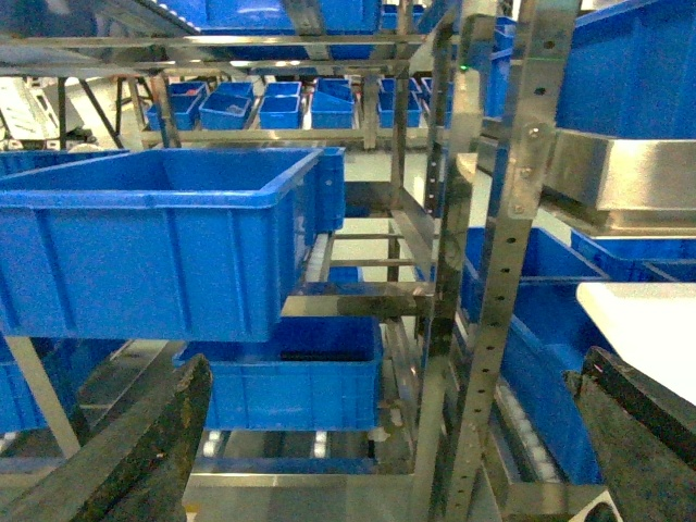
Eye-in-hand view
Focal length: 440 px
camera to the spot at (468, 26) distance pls That's 488 millimetres.
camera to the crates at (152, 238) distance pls That's 448 millimetres.
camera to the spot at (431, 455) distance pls That's 824 millimetres.
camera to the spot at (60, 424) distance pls That's 778 millimetres.
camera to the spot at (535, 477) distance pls That's 758 millimetres.
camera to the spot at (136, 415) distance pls That's 78 millimetres.
